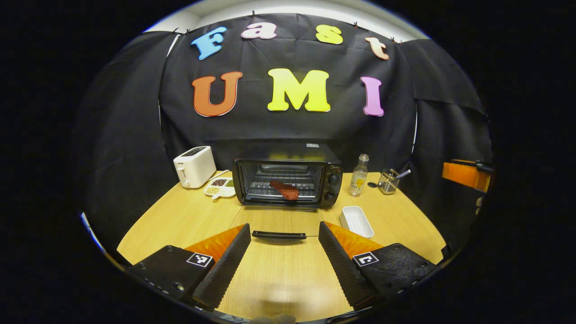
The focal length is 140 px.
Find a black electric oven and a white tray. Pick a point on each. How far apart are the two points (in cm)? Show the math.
Black electric oven: pixel (300, 164), depth ≈ 40.3 cm
White tray: pixel (353, 217), depth ≈ 40.1 cm
Offset across the image ≈ 26.0 cm
Depth offset = 40.3 − 40.1 = 0.2 cm
Distance = √(offset across the image² + depth offset²) = √(26.0² + 0.2²) = 26.0 cm
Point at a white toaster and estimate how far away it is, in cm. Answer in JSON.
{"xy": [195, 165], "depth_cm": 51.4}
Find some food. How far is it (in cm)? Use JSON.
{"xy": [289, 190], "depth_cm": 46.3}
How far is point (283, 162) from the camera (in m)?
0.40
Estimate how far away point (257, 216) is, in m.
0.43
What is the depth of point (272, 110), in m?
0.70
